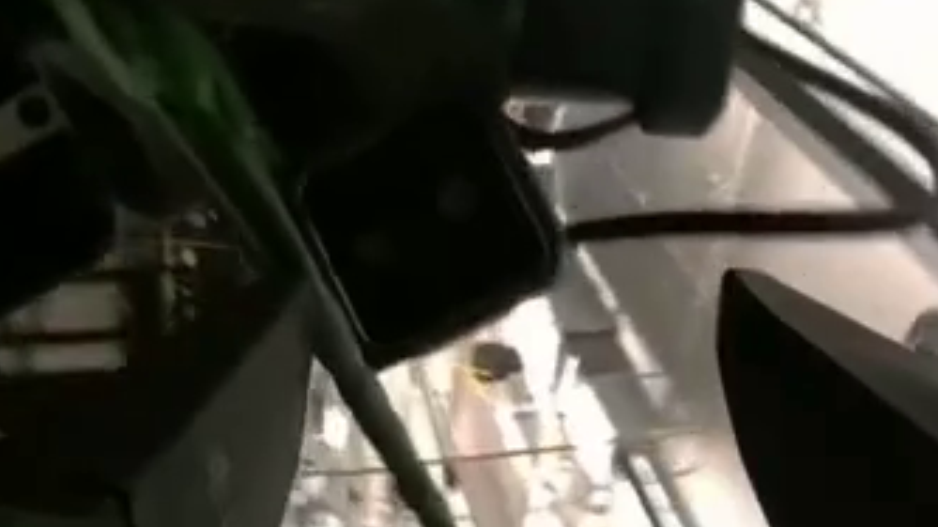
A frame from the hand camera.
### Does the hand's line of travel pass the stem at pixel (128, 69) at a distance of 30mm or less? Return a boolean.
false

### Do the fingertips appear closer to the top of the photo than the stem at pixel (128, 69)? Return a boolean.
false

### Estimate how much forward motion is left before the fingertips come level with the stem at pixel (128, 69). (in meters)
approximately 0.006m

